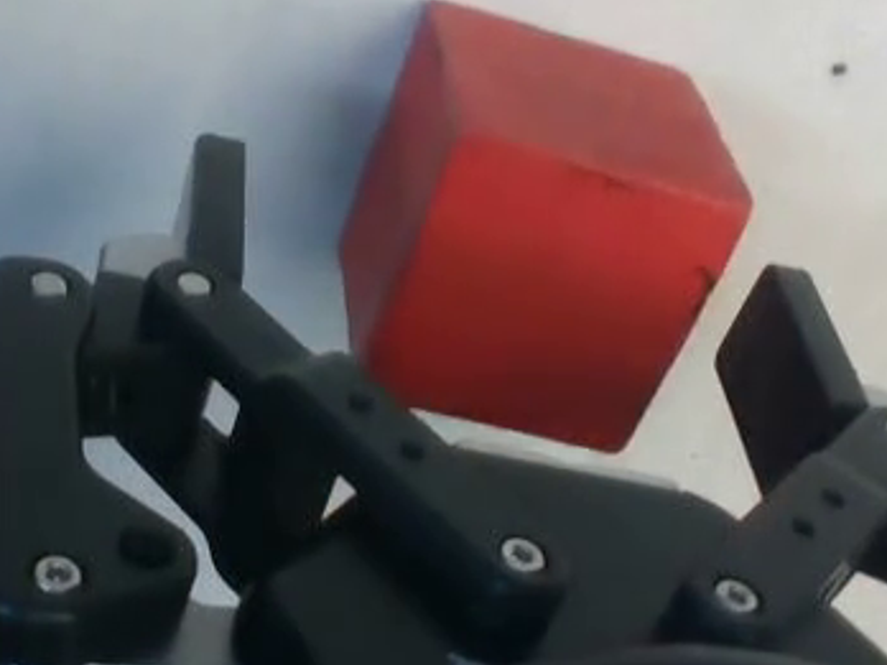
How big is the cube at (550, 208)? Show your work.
Real span ≈ 6.6 cm
Endpoints: (480, 419), (603, 49)
Apparent span = √((603 - 480)² + (419 - 49)²) = 390 px
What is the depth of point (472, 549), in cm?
14.0
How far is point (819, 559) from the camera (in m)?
0.150
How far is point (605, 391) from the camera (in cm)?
24.4
